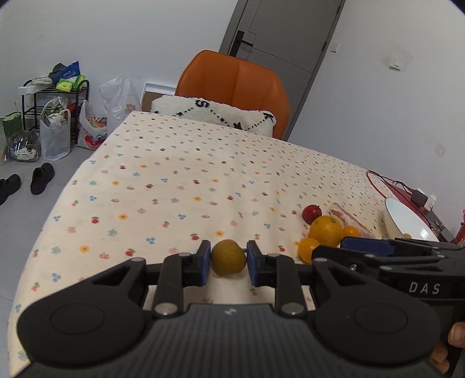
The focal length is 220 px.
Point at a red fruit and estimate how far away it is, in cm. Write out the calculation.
Pixel: (311, 212)
Edges: (303, 219), (319, 206)
Apparent size = √((319 − 303)² + (219 − 206)²) = 21 px
Actual size ≈ 2.6 cm
Distance from the camera = focal length × actual size ÷ apparent size = 220 × 2.6 ÷ 21 = 27.2 cm
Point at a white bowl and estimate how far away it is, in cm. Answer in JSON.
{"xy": [402, 222], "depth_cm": 35.1}
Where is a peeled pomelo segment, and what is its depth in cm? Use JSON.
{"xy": [348, 219], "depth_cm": 26.8}
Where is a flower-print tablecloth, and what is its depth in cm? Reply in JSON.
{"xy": [179, 186], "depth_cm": 23.7}
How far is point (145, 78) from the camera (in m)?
1.471
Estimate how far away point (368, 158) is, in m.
1.132
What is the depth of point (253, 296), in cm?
15.5
